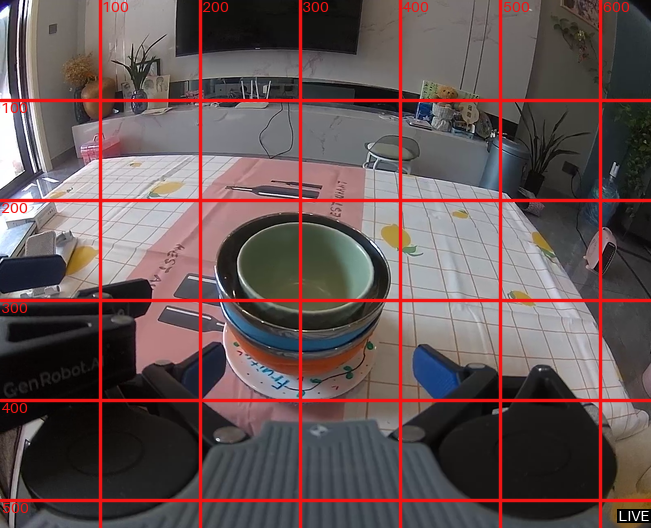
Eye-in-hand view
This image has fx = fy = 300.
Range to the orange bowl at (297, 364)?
The camera is 0.20m from the orange bowl at (297, 364).
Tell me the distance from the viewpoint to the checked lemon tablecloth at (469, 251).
The checked lemon tablecloth at (469, 251) sits about 0.46m away.
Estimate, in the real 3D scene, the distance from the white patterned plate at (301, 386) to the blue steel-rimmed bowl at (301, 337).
I get 0.09m.
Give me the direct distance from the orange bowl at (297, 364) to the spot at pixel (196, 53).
About 2.16m, straight-line.
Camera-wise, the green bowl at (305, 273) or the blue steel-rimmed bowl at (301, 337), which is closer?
Going with the blue steel-rimmed bowl.
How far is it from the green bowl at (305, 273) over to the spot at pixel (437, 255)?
I'd say 0.26m.
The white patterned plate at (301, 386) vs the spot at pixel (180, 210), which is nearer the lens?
The white patterned plate at (301, 386), it seems.
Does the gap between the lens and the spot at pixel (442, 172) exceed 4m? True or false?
False
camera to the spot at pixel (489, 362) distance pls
It's about 0.29m away.
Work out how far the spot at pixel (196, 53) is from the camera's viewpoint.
1.54m from the camera.
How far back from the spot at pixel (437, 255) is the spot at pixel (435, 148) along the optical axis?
Around 1.23m deeper.
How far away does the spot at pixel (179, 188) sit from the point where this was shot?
I'd estimate 0.54m.
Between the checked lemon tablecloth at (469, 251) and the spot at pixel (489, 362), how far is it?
Around 0.22m, point to point.
